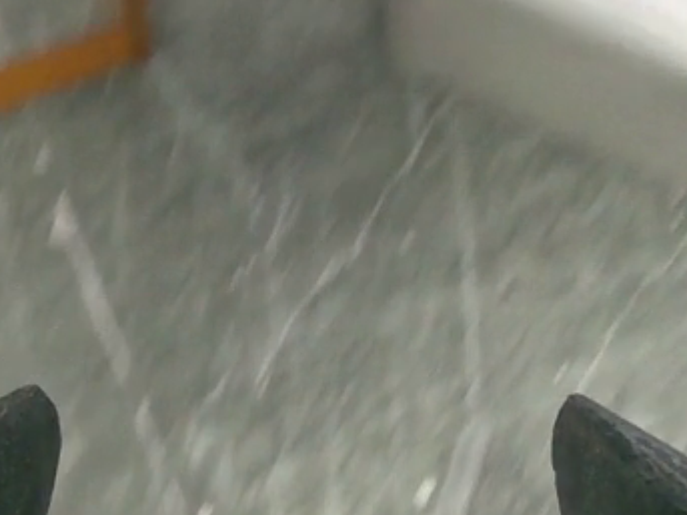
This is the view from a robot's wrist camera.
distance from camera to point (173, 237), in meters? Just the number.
0.449
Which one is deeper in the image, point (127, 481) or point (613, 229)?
point (613, 229)
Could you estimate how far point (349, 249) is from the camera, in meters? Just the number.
0.463
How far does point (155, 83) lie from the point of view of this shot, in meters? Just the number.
0.470
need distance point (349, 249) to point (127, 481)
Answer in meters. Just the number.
0.164
